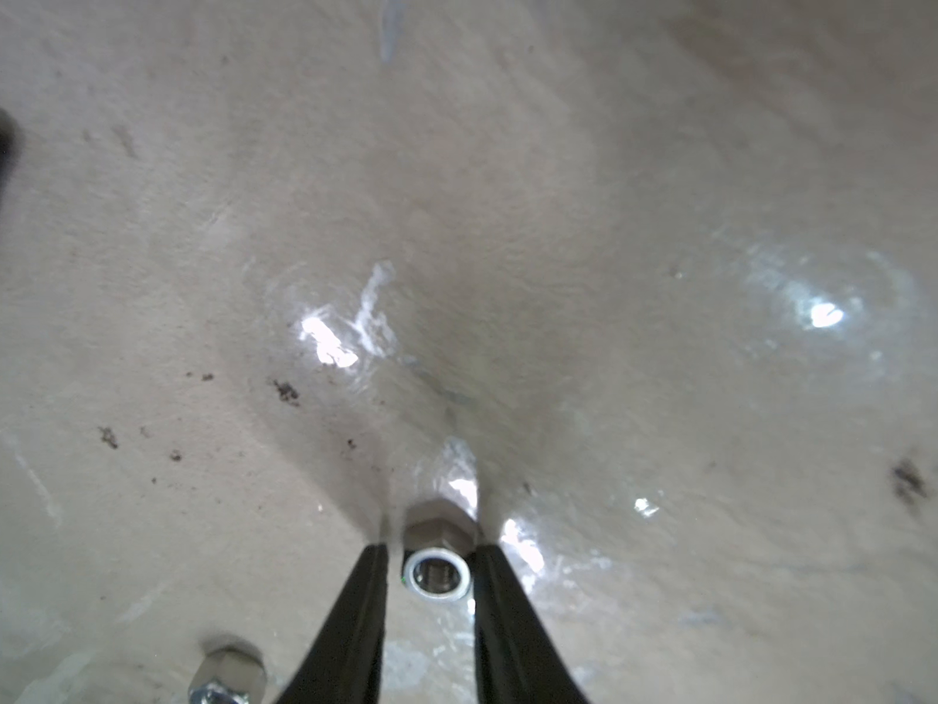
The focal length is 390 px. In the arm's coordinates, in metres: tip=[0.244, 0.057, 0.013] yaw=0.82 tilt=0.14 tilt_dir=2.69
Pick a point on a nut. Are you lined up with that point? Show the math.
Nut: pixel (227, 680)
Where the gripper would land: (436, 564)
Gap right in the picture ≈ -0.058 m
Gap up in the picture ≈ -0.042 m
Picture right, in the arm's axes = (cos(yaw), sin(yaw)) = (cos(0.82), sin(0.82)) = (0.682, 0.731)
Picture up, in the arm's axes = (-sin(yaw), cos(yaw)) = (-0.731, 0.682)
Move = gap right × picture right + gap up × picture up = -0.058 × (0.682, 0.731) + (-0.042) × (-0.731, 0.682) = (-0.009, -0.071) m
New position = tip + move = (0.244, 0.057) + (-0.009, -0.071) = (0.235, -0.014) m
Length of the move = √((-0.009)² + (-0.071)²) = 0.072 m
Lined up (within 0.02 m)? 0.072 ≥ 0.02, so no
